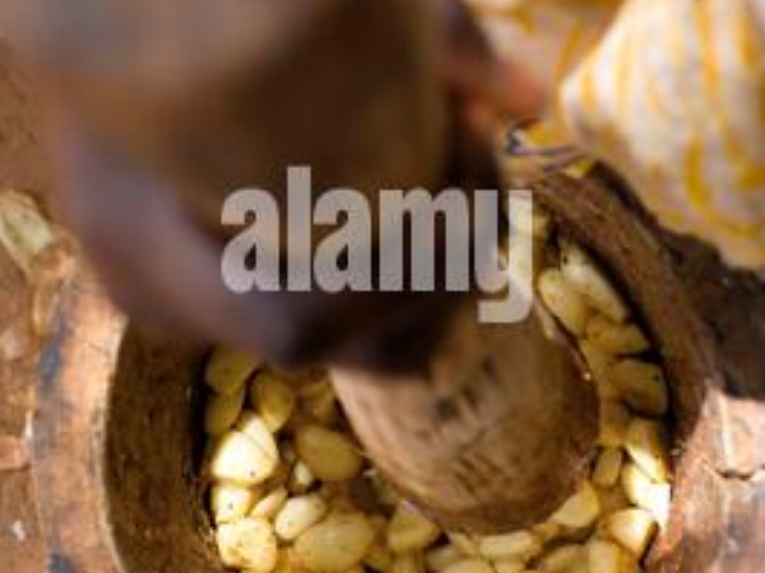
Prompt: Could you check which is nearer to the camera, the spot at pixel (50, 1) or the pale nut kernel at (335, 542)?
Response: the spot at pixel (50, 1)

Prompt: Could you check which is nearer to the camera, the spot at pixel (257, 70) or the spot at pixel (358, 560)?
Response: the spot at pixel (257, 70)

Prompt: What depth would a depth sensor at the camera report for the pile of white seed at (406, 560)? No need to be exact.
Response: 81 centimetres

